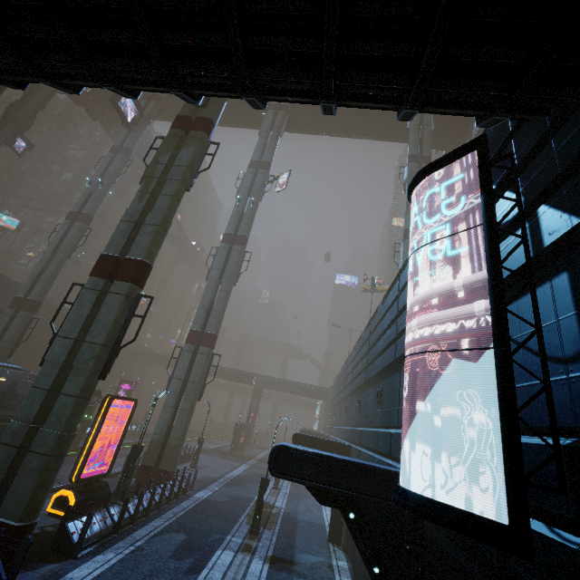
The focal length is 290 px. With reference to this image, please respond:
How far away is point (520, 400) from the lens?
434cm

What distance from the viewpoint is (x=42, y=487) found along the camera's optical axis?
8891mm

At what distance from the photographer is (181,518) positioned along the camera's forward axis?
1463 centimetres

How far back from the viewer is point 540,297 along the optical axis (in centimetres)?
427

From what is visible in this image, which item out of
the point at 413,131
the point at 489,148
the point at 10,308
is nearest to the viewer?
the point at 489,148

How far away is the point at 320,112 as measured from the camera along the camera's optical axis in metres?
36.8

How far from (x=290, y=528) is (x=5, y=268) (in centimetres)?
6385

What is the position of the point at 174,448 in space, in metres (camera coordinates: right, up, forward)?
(-7.43, -10.17, 18.66)

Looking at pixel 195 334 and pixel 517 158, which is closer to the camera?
pixel 517 158

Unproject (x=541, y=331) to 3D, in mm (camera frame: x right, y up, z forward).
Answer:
(3321, -545, 3830)

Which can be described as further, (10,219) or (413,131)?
(10,219)

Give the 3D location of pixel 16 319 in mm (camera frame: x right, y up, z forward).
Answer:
(-21773, -2347, 23109)

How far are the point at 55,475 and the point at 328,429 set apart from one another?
3340 cm

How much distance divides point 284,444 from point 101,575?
313 inches

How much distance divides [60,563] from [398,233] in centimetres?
7242

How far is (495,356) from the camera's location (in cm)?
404

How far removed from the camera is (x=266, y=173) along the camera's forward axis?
1125 inches

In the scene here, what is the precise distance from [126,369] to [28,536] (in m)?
56.2

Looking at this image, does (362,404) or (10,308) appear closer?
(362,404)

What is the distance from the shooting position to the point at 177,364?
21.2m

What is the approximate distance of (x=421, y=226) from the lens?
24844 millimetres

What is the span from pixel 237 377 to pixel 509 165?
53840mm

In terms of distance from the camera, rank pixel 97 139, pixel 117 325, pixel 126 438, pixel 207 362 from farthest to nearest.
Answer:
pixel 97 139, pixel 126 438, pixel 207 362, pixel 117 325
